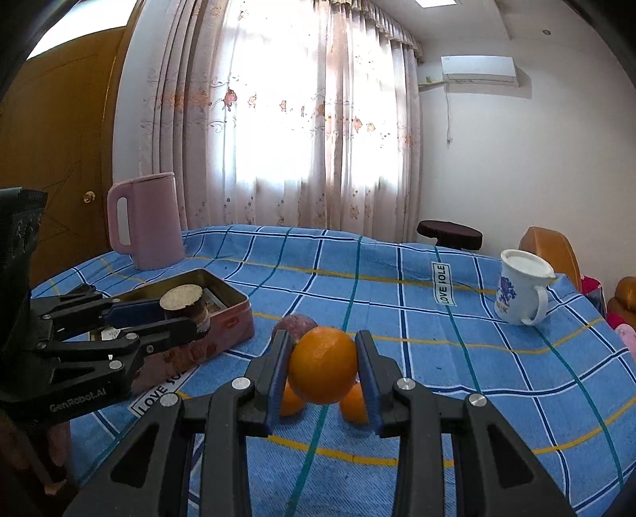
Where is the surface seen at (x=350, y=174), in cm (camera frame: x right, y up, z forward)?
(21.2, 70.8, 163.7)

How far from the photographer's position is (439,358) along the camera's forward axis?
0.765ft

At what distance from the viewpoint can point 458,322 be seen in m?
0.302

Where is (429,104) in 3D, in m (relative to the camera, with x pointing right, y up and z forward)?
(1.148, 1.795, 1.937)

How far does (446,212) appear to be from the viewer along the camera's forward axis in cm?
221.4

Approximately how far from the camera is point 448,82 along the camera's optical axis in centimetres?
168.1

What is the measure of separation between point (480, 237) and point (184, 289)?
210.4cm

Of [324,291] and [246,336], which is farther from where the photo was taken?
[324,291]

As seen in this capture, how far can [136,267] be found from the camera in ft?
1.476

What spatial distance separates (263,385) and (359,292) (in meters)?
0.318

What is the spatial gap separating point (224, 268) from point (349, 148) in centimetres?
142.6

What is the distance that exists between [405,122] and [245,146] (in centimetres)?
160.3

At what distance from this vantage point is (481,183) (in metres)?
1.868

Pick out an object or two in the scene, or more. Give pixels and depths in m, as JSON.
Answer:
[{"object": "blue checked tablecloth", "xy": [398, 298], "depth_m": 0.367}, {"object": "dark stool", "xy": [449, 232], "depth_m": 1.759}, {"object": "purple fruit", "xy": [294, 324], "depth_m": 0.228}, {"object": "pink kettle", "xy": [147, 220], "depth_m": 0.426}, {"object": "white mug", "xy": [521, 292], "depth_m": 0.264}]

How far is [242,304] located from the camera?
25.7 cm

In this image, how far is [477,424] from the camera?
5.2cm

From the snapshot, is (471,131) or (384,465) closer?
(384,465)

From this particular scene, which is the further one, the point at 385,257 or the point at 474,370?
the point at 385,257
